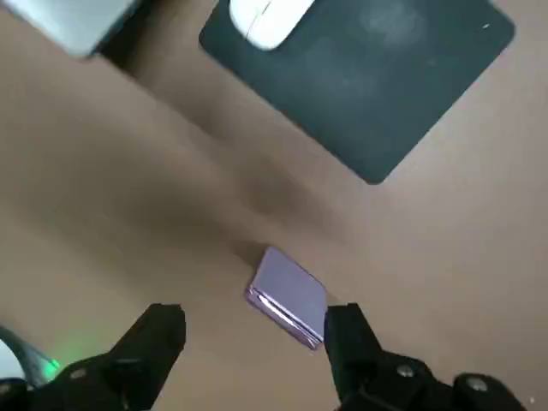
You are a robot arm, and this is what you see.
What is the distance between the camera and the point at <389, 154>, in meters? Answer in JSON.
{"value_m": 0.293}
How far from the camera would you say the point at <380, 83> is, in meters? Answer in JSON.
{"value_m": 0.277}
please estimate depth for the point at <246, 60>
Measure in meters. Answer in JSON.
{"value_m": 0.286}
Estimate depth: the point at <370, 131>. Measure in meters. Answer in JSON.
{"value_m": 0.289}
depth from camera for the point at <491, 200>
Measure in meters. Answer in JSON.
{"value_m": 0.292}
